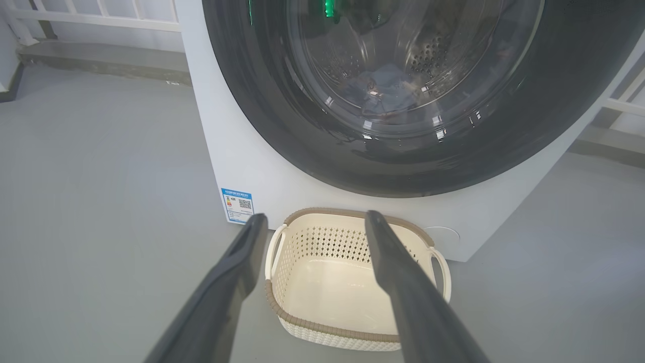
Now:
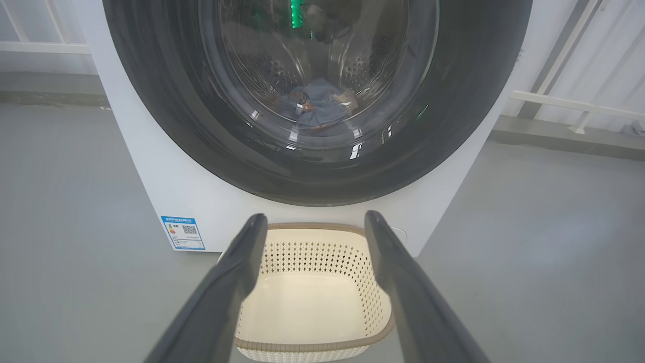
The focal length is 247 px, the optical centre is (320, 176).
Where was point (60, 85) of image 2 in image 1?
[133, 58]
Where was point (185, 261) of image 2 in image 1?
[236, 233]
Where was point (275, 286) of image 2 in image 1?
[318, 269]
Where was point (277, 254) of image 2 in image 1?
[324, 238]
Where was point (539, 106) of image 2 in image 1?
[618, 114]
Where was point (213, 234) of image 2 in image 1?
[266, 211]
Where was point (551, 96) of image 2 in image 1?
[634, 104]
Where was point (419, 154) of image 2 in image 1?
[494, 154]
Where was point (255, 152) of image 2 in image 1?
[320, 136]
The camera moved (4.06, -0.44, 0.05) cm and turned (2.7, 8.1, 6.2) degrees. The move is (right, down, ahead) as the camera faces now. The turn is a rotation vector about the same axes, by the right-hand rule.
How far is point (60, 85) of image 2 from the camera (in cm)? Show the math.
In image 1: (133, 58)
Lens distortion: too large to triangulate
Estimated depth ~ 87.1 cm
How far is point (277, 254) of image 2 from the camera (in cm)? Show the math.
In image 1: (324, 238)
Lens distortion: small
With the camera's turn undone = (324, 238) rotated by (-2.7, -8.1, -6.2) degrees = (296, 252)
Disparity in x = 296 - 277 = 19 px
Pixels from centre = 296 - 320 = -24 px
Depth = (focal length * move right - pixels from centre * move ahead) / disparity = (247 * 4.06 - (-24) * 0.05) / 19 = (1002.82 - (-1.2)) / 19 = 1004.02 / 19 = 52.8 cm
